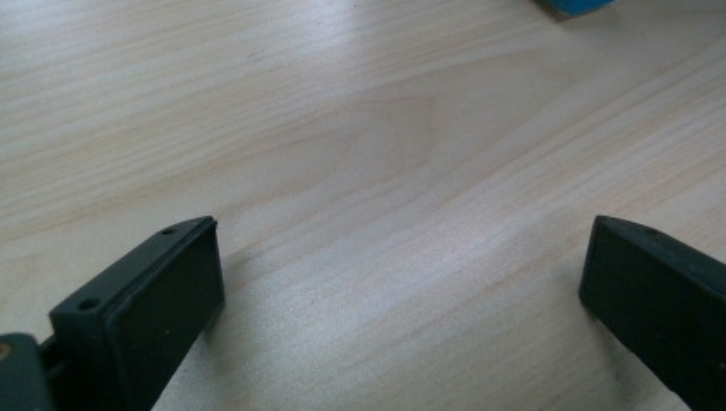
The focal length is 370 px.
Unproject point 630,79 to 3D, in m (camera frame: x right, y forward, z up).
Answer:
(0.095, 0.130, 0.044)

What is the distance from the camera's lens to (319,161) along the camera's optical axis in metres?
0.113

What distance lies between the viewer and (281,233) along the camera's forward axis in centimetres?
10.2

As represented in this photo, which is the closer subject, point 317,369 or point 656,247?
point 656,247

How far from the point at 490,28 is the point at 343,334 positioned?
124mm

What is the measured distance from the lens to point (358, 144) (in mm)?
116

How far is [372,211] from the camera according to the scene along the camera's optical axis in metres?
0.106

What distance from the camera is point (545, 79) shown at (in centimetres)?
12.9

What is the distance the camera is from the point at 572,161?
11.4 cm

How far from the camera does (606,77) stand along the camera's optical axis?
130mm

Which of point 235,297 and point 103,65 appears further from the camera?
point 103,65

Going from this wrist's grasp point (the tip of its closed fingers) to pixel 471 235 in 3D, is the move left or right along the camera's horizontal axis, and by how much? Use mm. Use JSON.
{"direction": "right", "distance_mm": 20}

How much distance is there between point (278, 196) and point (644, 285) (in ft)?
0.286

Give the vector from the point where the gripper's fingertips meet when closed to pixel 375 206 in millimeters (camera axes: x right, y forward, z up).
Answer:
(-7, -6, 6)

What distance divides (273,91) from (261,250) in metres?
0.057

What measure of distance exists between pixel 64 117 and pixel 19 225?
0.038m

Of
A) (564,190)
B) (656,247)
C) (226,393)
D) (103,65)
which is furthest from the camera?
(103,65)

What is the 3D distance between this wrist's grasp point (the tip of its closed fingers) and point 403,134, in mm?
30

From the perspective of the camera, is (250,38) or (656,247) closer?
(656,247)

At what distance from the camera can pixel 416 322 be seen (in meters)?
0.092

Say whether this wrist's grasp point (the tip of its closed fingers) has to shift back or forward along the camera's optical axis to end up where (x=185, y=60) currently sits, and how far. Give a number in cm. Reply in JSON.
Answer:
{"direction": "forward", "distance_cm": 2.0}

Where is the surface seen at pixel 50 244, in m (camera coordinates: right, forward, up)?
(-0.085, 0.101, -0.011)

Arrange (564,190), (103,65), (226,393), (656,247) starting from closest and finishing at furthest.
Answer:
(656,247) → (226,393) → (564,190) → (103,65)

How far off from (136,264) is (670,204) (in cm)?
13.7

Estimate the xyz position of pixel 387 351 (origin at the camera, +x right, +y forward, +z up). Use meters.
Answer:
(0.006, 0.089, -0.035)

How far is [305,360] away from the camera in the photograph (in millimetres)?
88

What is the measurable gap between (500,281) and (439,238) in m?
0.019
